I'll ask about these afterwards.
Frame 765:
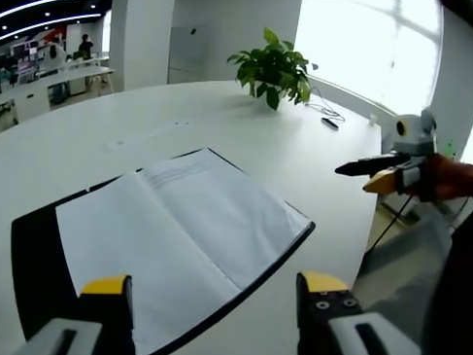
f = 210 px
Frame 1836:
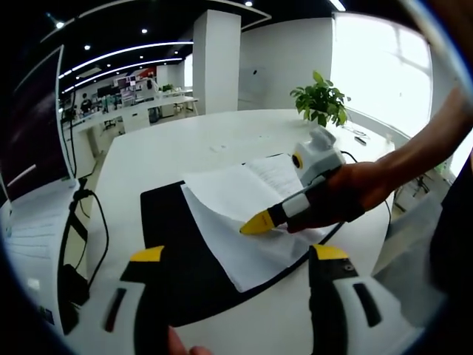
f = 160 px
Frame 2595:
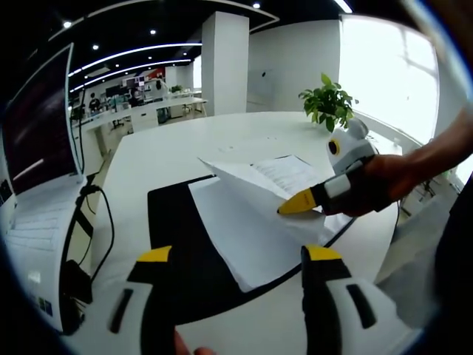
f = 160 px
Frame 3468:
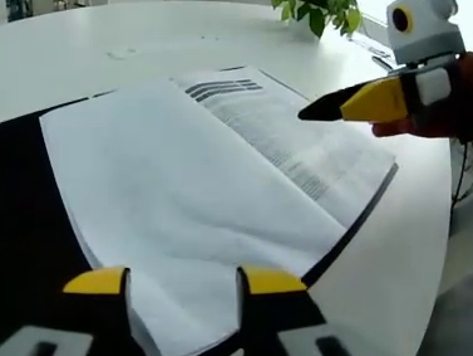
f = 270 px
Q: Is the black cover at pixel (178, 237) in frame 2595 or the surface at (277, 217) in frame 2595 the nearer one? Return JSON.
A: {"result": "surface at (277, 217) in frame 2595"}
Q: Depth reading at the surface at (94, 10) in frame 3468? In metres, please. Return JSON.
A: {"result_m": 0.66}
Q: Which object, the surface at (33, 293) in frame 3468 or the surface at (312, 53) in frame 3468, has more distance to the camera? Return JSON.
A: {"result": "surface at (312, 53) in frame 3468"}
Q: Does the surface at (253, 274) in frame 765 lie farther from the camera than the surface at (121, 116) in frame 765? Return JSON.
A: {"result": false}
